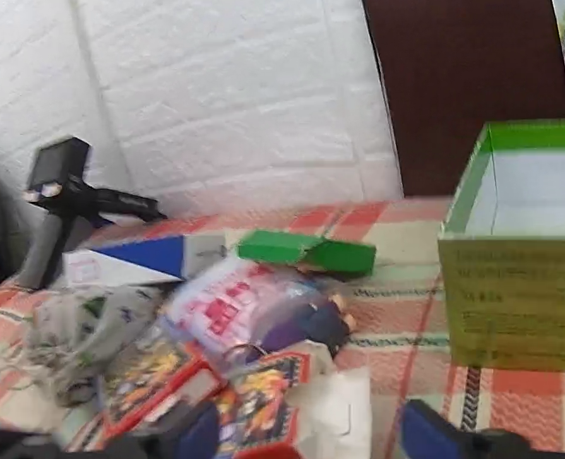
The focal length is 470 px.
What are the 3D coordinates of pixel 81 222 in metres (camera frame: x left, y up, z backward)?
(0.248, 0.015, -0.548)

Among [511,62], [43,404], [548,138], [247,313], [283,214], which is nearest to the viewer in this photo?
[247,313]

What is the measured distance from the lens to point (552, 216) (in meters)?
0.318

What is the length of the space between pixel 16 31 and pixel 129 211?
37.3cm

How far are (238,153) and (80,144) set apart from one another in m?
0.187

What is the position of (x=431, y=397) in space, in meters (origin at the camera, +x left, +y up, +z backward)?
(-0.065, -0.072, -0.189)

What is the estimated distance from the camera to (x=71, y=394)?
0.816ft

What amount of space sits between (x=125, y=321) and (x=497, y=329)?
213 millimetres

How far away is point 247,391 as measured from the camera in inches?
7.35

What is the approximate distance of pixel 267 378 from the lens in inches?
7.43

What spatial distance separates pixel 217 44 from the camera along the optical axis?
489 mm

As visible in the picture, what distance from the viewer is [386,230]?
0.380 meters

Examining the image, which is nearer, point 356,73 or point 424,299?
point 424,299

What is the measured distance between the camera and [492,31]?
35.2 centimetres

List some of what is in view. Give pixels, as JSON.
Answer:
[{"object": "white paper", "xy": [343, 422]}]

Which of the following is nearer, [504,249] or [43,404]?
[504,249]

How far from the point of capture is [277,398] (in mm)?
177

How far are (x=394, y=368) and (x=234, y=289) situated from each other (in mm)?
105
